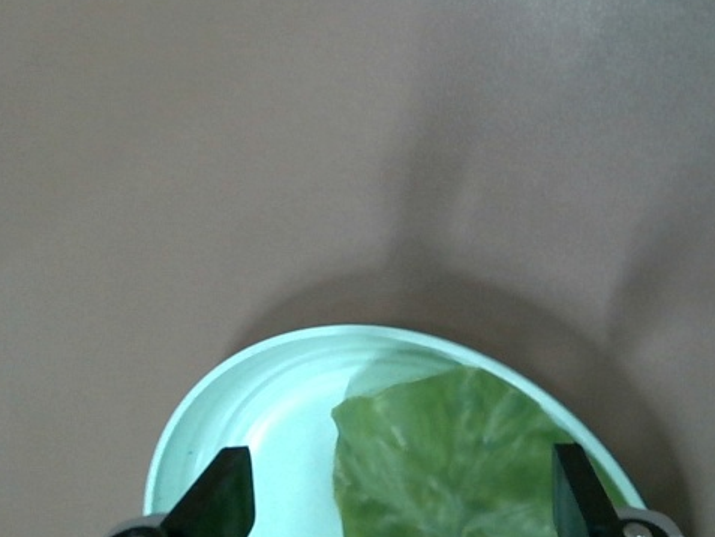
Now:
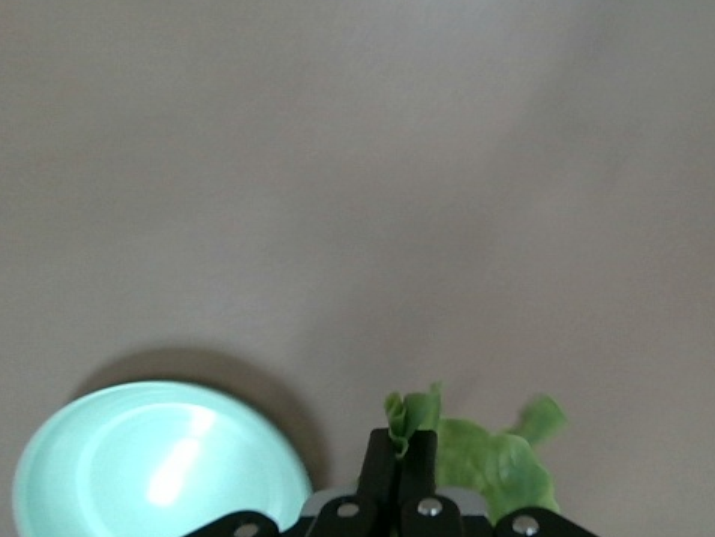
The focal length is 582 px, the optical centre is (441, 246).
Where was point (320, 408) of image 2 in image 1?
[615, 399]
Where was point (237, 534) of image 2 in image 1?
on the gripper
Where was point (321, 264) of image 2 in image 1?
[583, 75]
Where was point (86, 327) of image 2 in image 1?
[193, 277]
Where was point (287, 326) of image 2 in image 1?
[527, 224]
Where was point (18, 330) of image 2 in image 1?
[108, 295]
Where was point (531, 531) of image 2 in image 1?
on the gripper
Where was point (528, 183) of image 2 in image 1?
out of view
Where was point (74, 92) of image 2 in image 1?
out of view
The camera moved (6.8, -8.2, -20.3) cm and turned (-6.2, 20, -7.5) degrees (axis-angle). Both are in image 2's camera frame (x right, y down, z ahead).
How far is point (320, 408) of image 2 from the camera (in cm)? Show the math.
In image 1: (615, 399)
Lens distortion: small
Corrected for the turn = (615, 399) rotated by (6.2, -20, 7.5) degrees = (390, 336)
Shift in y = 336 − 408 = -72 px
Pixels from centre = 336 − 246 = 90 px
Depth = (focal length × move down − pixels from centre × move ahead) / shift = (582 × (-8.2) − 90 × (-20.3)) / (-72) = (-4772.4 − (-1827)) / (-72) = -2945.4 / (-72) = 40.9 cm
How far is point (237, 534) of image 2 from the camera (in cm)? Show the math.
In image 1: it moves with the camera, so can't triangulate
Depth by eye ≈ 10.6 cm
